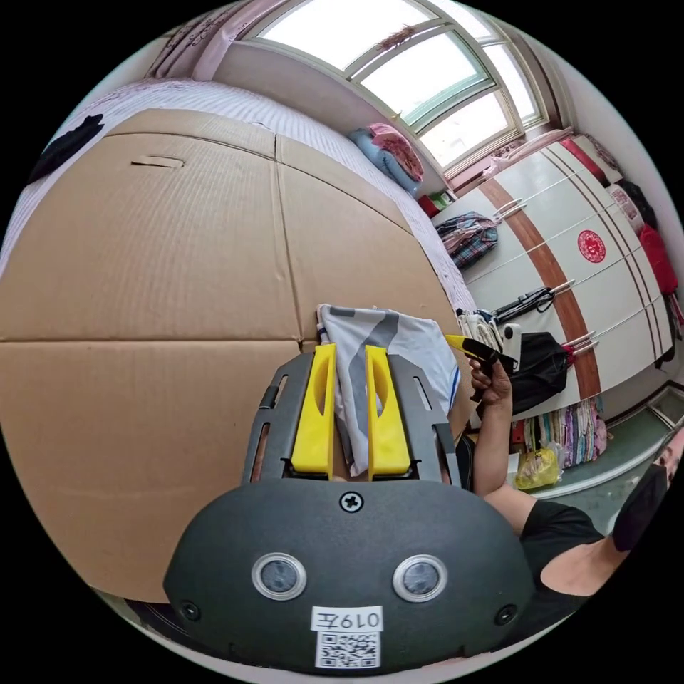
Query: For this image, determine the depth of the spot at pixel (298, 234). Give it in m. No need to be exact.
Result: 0.37 meters
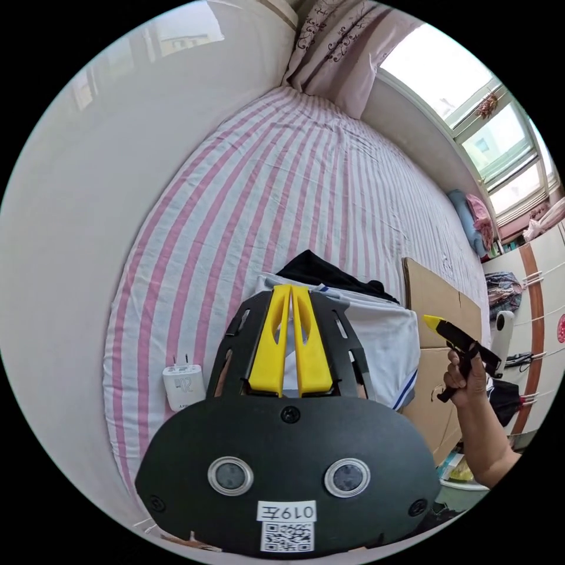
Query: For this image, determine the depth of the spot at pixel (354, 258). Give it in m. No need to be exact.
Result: 0.43 meters
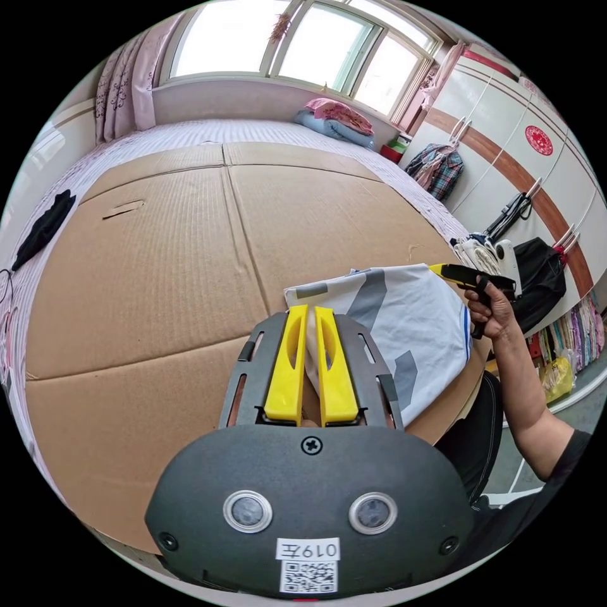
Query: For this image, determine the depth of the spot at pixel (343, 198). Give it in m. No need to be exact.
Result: 0.50 meters
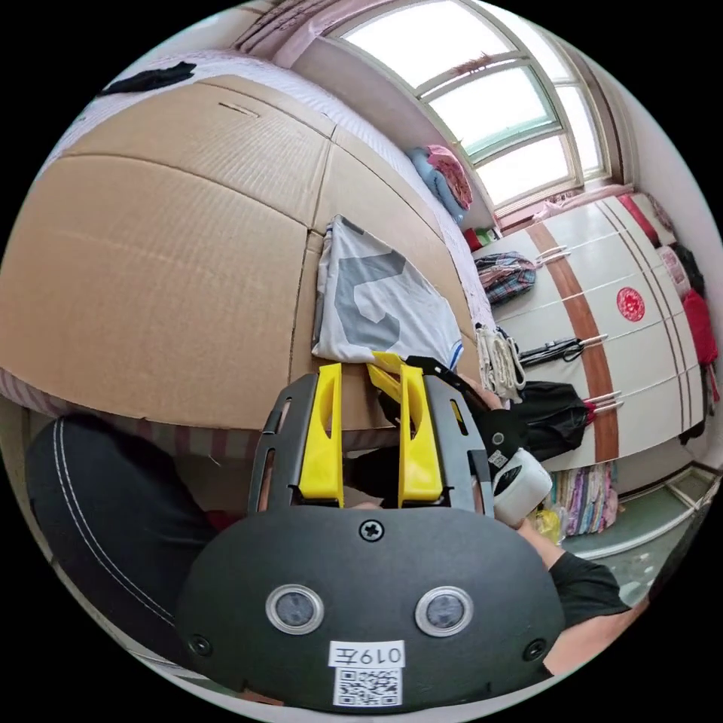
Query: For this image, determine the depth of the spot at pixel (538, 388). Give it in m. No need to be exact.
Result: 1.70 meters
